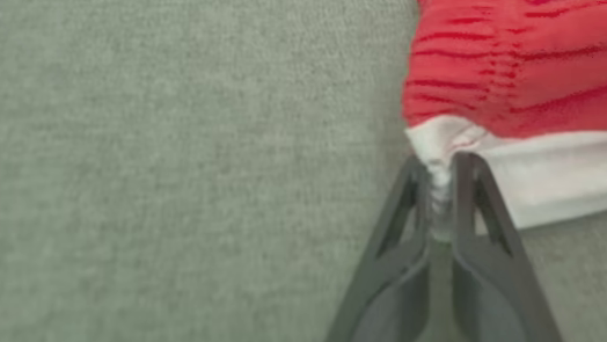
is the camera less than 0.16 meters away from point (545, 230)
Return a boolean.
True
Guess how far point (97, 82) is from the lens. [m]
0.14 meters
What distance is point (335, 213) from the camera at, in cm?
11 centimeters
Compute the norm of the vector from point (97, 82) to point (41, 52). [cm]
2 centimeters
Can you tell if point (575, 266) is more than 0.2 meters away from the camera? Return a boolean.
False
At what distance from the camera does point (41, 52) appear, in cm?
15 centimeters
